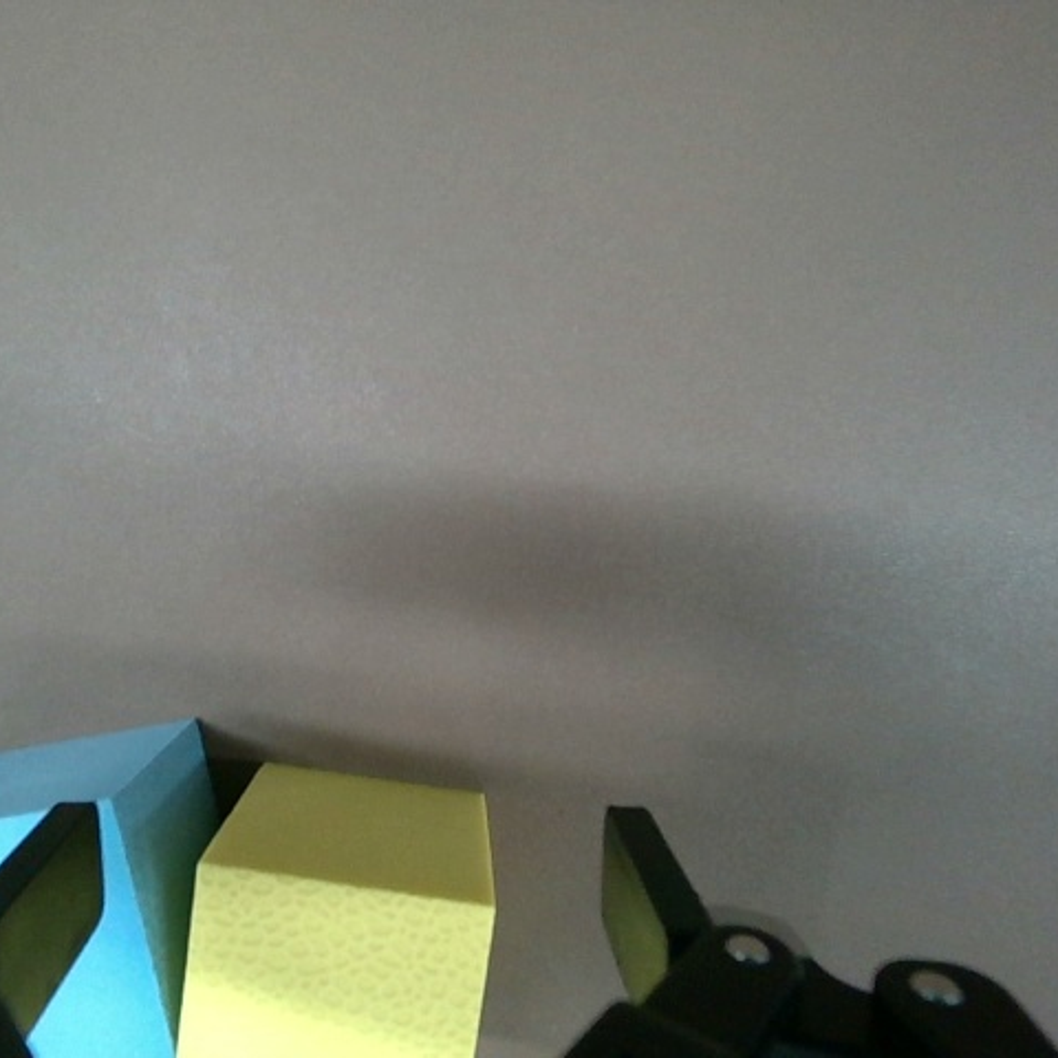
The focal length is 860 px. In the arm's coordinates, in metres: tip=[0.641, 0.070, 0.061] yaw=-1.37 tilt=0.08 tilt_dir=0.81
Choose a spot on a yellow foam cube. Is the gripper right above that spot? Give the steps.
Yellow foam cube: pixel (342, 893)
Where the gripper would land: (378, 763)
Gap right in the picture ≈ -0.003 m
Gap up in the picture ≈ -0.009 m
Picture right, in the arm's axes = (cos(yaw), sin(yaw)) = (cos(-1.37), sin(-1.37)) = (0.199, -0.980)
Picture up, in the arm's axes = (-sin(yaw), cos(yaw)) = (0.980, 0.199)
Move = gap right × picture right + gap up × picture up = -0.003 × (0.199, -0.980) + (-0.009) × (0.980, 0.199) = (-0.009, 0.001) m
Target = tip + move = (0.641, 0.070) + (-0.009, 0.001) = (0.632, 0.071) m
Length of the move = √((-0.009)² + 0.001²) = 0.009 m
Lined up (within 0.02 m)? 0.009 < 0.02, so yes
